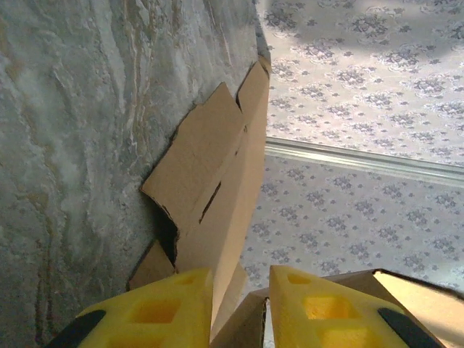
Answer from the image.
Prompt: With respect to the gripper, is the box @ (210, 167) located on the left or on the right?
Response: left

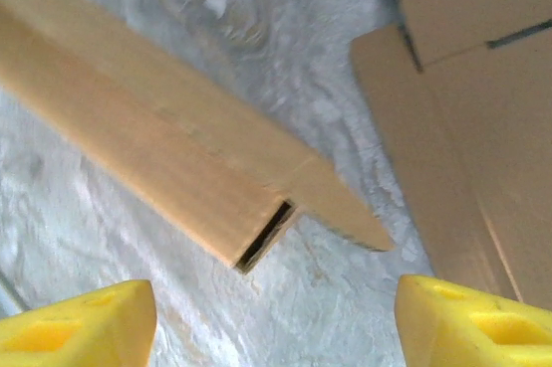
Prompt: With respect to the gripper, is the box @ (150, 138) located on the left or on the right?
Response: left

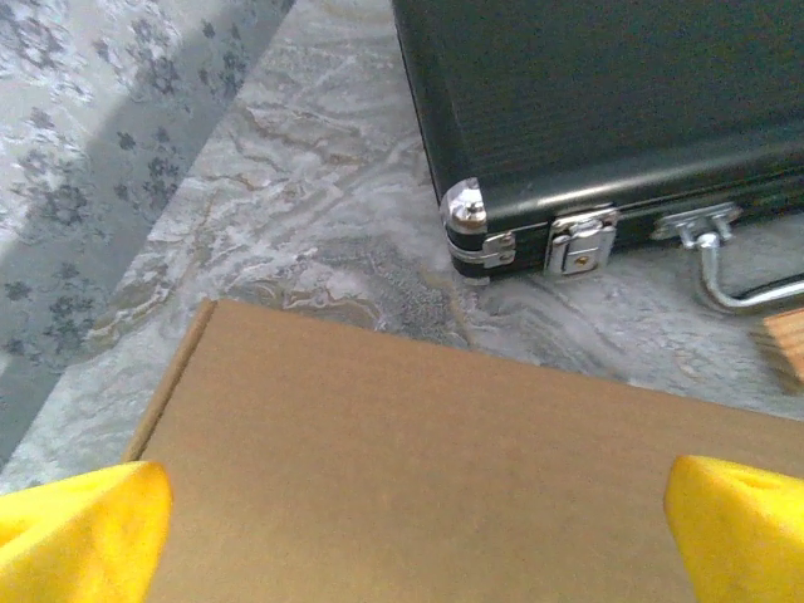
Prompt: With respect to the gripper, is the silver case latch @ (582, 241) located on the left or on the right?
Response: right

